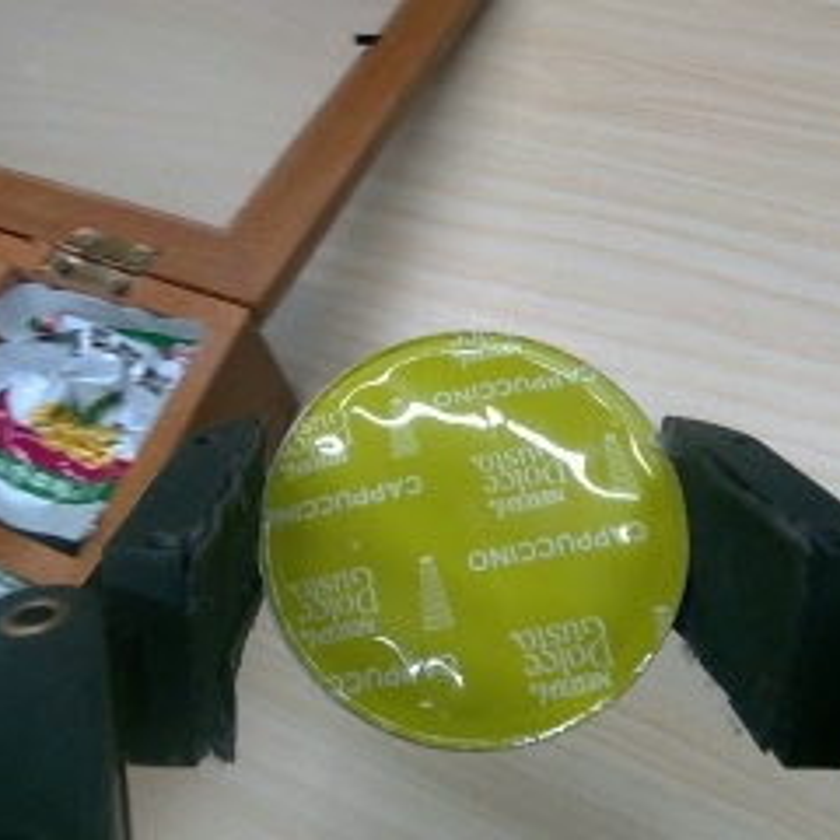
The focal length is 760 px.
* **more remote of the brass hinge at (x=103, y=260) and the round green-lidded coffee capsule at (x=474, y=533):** the brass hinge
